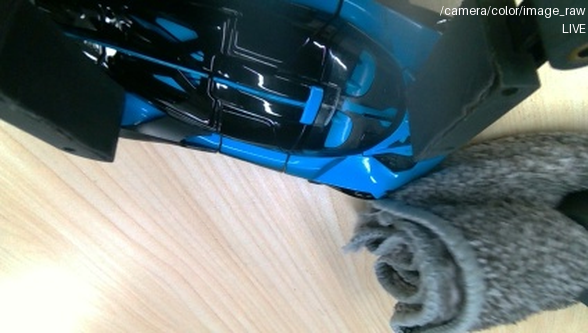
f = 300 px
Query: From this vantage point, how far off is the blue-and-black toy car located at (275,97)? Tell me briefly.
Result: The depth is 8.4cm.
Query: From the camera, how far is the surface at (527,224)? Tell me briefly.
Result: Roughly 9.5cm from the viewpoint.
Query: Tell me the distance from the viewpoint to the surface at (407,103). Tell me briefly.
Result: It's about 9.7cm away.
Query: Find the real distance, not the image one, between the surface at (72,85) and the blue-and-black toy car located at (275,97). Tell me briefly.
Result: It comes to 4.8cm.
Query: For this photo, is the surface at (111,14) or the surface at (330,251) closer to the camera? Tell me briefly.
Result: The surface at (111,14) is closer to the camera.
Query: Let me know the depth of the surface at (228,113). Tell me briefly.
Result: Its depth is about 8.8cm.
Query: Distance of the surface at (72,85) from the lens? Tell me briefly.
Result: Approximately 6.9cm.
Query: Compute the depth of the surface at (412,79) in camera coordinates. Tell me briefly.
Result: It's about 8.9cm away.
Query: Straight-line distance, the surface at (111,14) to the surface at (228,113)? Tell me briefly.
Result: Looks like 3.9cm.
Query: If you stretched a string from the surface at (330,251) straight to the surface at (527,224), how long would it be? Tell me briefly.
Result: About 9.4cm.
